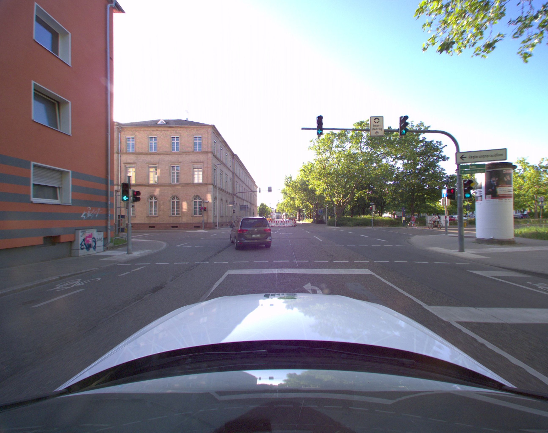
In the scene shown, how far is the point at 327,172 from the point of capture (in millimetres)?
29601

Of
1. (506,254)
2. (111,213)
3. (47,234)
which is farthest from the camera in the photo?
(111,213)

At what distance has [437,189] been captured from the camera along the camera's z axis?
2880cm

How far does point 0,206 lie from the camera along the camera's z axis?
614 cm

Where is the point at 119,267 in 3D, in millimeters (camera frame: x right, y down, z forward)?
(-5287, 1719, 6857)

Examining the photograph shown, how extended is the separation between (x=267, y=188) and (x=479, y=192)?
914 inches

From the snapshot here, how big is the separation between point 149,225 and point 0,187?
2244 centimetres

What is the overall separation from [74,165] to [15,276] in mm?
4789

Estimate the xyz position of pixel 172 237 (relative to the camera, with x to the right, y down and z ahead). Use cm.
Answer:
(-892, 183, 1733)

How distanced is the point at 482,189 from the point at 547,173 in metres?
37.2

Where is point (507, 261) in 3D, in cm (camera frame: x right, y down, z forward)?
(776, 154, 693)

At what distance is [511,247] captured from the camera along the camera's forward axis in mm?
9358

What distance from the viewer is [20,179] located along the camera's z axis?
6.64 m

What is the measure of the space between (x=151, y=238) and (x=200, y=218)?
1004cm

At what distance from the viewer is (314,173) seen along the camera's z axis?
104 feet

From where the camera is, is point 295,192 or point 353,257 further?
point 295,192

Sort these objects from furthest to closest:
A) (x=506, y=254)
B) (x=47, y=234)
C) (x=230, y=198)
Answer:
(x=230, y=198), (x=506, y=254), (x=47, y=234)

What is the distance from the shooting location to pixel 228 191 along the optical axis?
1428 inches

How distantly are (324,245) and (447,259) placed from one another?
16.5 feet

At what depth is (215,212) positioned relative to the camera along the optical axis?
29384 millimetres

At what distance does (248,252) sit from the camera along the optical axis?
9092 millimetres

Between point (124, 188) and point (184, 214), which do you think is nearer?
point (124, 188)

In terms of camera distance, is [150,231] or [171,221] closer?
[150,231]
